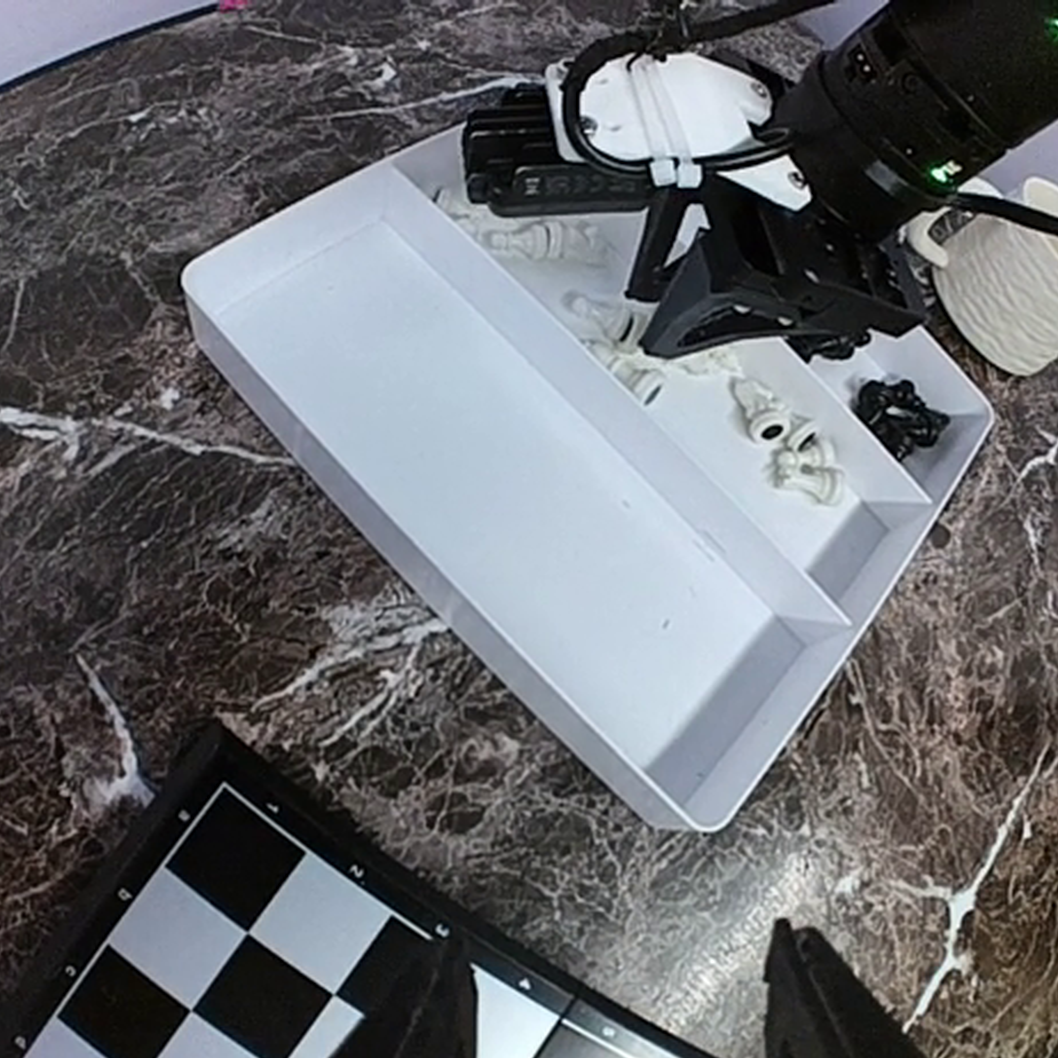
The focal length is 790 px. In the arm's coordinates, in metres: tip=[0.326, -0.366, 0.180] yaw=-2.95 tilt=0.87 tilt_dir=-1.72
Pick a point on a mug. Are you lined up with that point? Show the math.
Mug: pixel (1022, 291)
Where the gripper would land if lowered vertically: (441, 902)
Error right in the image ≈ 0.291 m
Error up in the image ≈ 0.292 m
Image right, in the arm's axes = (cos(yaw), sin(yaw)) = (cos(-2.95), sin(-2.95)) = (-0.982, -0.190)
Image up, in the arm's axes = (-sin(yaw), cos(yaw)) = (0.190, -0.982)
Move = error right × image right + error up × image up = 0.291 × (-0.982, -0.190) + 0.292 × (0.190, -0.982) = (-0.230, -0.342) m
Goal = tip + move = (0.326, -0.366) + (-0.230, -0.342) = (0.096, -0.708) m
Distance to move = √((-0.230)² + (-0.342)²) = 0.412 m
Lined up (within 0.02 m)? 0.412 ≥ 0.02, so no
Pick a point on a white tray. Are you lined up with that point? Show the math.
White tray: pixel (672, 605)
Where the gripper would land if lowered vertically: (441, 902)
Error right in the image ≈ 0.085 m
Error up in the image ≈ 0.108 m
Image right, in the arm's axes = (cos(yaw), sin(yaw)) = (cos(-2.95), sin(-2.95)) = (-0.982, -0.190)
Image up, in the arm's axes = (-sin(yaw), cos(yaw)) = (0.190, -0.982)
Move = error right × image right + error up × image up = 0.085 × (-0.982, -0.190) + 0.108 × (0.190, -0.982) = (-0.063, -0.122) m
Goal = tip + move = (0.326, -0.366) + (-0.063, -0.122) = (0.263, -0.488) m
Distance to move = √((-0.063)² + (-0.122)²) = 0.137 m
Lined up (within 0.02 m)? 0.137 ≥ 0.02, so no
